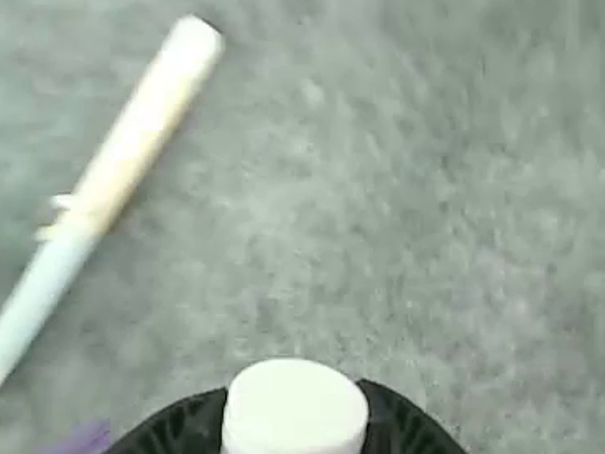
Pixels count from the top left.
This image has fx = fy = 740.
### the depth at the spot at pixel column 217, row 262? (Unit: inches)
9.9

### I need to know: is the spot at pixel column 209, row 260 over 20 inches from the camera? (Y/N)
N

### Let me know the depth of the spot at pixel column 222, row 201. (Unit: inches)
9.8

